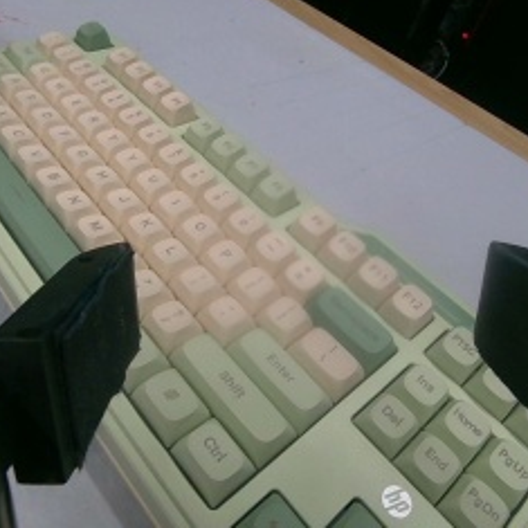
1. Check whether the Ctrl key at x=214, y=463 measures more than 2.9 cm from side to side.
nope
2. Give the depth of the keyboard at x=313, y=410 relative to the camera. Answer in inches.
6.7 in
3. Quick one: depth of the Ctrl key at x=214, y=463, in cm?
15.0 cm
